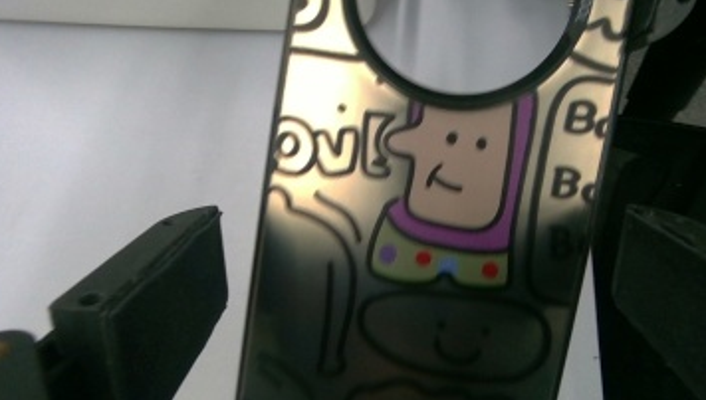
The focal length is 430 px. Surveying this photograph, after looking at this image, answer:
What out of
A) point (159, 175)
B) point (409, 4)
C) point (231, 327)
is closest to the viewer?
point (231, 327)

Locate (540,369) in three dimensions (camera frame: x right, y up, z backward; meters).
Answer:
(0.044, -0.040, -0.099)

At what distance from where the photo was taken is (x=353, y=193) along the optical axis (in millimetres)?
101

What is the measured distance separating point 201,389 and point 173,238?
0.14m

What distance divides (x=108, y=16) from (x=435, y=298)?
0.888 ft

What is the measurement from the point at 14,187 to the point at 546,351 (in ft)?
0.87

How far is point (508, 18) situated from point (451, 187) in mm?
196

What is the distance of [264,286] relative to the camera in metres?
0.10

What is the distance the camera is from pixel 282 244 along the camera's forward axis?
10.3 centimetres

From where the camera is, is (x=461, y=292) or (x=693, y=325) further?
(x=461, y=292)

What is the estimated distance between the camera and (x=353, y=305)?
0.335ft

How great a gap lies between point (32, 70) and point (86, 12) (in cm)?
4.8

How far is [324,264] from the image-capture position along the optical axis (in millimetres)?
102

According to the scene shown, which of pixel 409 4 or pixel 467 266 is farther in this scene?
pixel 409 4

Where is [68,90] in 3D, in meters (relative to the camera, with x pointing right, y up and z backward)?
(-0.167, 0.065, -0.260)

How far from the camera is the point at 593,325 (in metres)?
0.18

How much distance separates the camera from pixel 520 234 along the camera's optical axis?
97mm

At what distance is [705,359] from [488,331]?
0.150 ft

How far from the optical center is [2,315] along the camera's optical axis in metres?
0.21

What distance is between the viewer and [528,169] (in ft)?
0.32

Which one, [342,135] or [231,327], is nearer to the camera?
[342,135]

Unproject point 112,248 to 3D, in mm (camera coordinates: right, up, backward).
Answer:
(-118, -24, -216)

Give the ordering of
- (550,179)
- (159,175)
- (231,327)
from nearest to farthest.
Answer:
(550,179), (231,327), (159,175)
